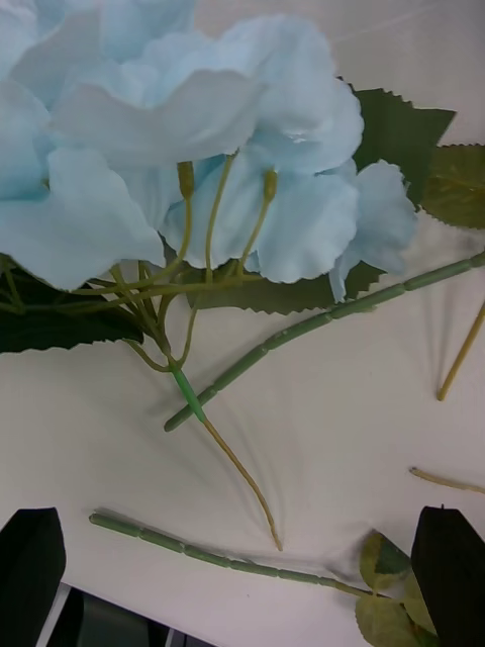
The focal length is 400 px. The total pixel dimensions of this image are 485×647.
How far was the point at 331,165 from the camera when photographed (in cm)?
10.6

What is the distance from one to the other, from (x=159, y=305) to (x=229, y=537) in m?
0.166

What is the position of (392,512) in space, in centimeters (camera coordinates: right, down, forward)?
(9.9, 12.3, 25.7)

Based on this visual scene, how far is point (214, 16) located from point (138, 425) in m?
0.176

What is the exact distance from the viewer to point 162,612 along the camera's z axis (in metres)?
0.280

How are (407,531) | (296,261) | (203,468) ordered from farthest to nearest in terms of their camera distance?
(407,531), (203,468), (296,261)

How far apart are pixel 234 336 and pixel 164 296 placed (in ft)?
0.126

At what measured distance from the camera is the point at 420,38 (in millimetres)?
140

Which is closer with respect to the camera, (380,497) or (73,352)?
(73,352)

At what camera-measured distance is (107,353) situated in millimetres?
183

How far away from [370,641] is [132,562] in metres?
0.165

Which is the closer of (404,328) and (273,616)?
(404,328)

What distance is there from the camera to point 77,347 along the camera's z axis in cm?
18.0

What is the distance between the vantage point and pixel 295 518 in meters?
0.249

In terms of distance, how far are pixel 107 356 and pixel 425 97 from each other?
0.170m

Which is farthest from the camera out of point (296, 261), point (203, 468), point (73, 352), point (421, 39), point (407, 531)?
point (407, 531)

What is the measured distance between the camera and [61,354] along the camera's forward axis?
18.0cm

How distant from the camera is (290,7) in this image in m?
0.132

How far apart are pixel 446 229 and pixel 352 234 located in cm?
8.9

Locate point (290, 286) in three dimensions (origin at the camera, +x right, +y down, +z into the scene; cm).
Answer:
(2.2, -1.6, 17.7)

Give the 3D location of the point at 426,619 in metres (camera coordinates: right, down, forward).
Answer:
(0.118, 0.188, 0.249)

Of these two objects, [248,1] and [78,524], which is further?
[78,524]

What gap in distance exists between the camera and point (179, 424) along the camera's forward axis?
19.8 cm
